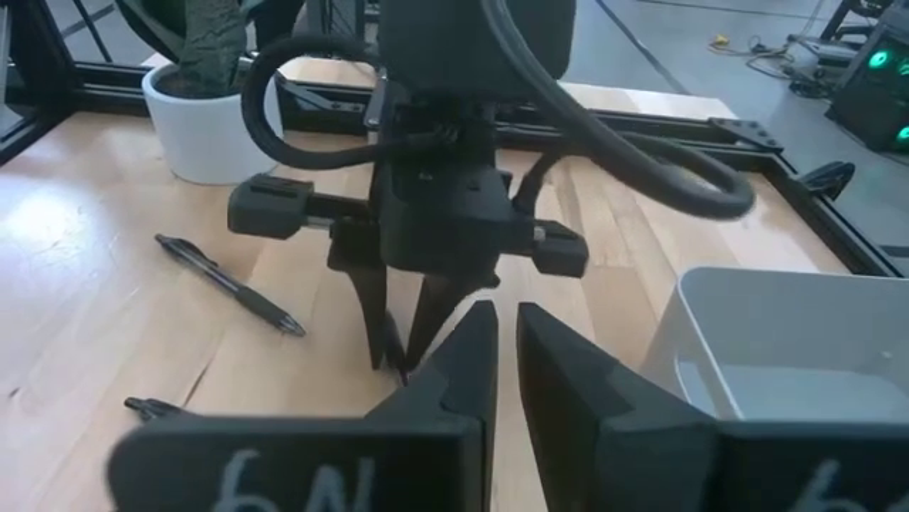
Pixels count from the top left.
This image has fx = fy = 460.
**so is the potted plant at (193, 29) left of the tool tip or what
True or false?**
True.

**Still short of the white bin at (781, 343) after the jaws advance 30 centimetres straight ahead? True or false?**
False.

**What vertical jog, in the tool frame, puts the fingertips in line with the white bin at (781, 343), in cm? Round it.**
down: 10

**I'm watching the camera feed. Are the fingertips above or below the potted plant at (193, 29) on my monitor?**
Below.

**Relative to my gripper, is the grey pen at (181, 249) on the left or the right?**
left

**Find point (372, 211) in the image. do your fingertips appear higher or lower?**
Lower.

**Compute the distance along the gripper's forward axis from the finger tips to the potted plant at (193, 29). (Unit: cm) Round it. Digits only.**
25

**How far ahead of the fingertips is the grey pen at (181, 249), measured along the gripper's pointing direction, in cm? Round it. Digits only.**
20

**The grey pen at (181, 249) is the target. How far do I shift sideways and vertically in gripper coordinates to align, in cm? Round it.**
left: 20; down: 5

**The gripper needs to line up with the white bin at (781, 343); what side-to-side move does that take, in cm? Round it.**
right: 20

